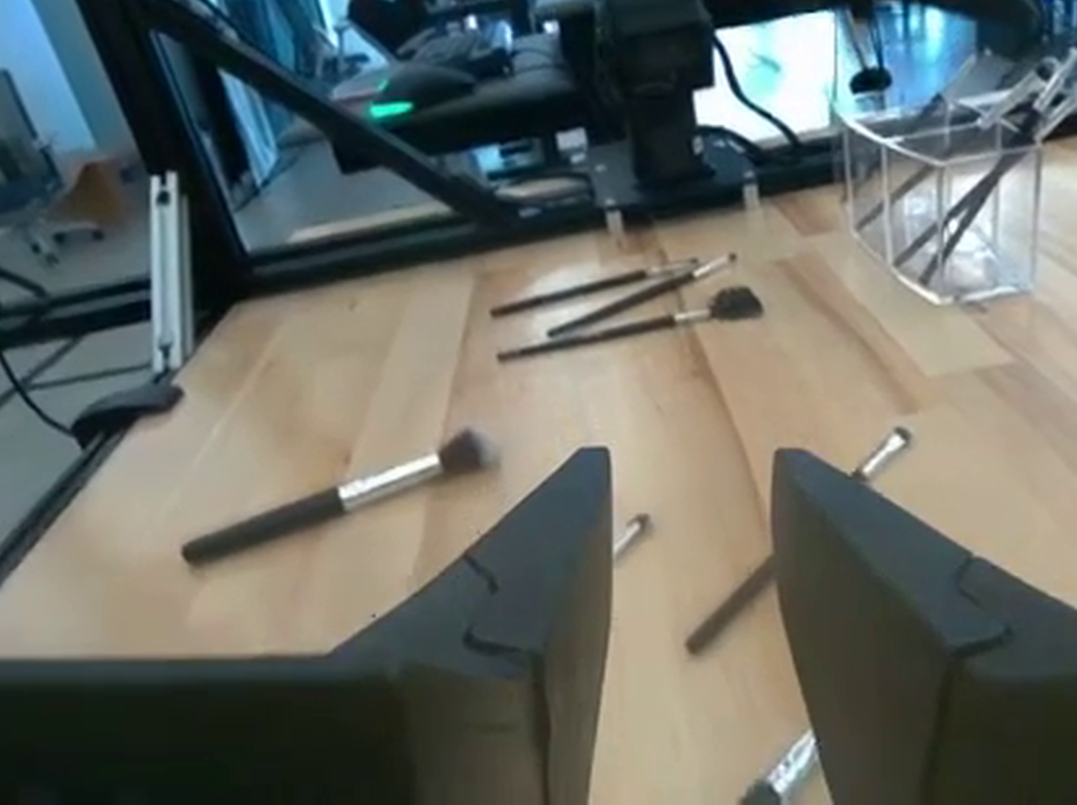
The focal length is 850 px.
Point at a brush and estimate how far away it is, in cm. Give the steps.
Position in the image: (460, 457)
Edge pixels: (189, 564), (489, 443)
Span in pixels = sqrt((489 - 189)**2 + (564 - 443)**2) = 323 px
True span ~ 13.6 cm
Depth = focal length * true span / span in pixels = 850 * 13.6 / 323 = 35.8 cm
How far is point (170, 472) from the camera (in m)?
0.435
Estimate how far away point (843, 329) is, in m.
0.445
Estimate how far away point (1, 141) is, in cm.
375.6
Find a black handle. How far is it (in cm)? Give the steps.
Position in the image: (303, 514)
Edge pixels: (186, 556), (341, 500)
Span in pixels = sqrt((341 - 186)**2 + (556 - 500)**2) = 165 px
True span ~ 6.7 cm
Depth = focal length * true span / span in pixels = 850 * 6.7 / 165 = 34.5 cm
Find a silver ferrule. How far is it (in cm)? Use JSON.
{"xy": [374, 488], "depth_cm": 37.7}
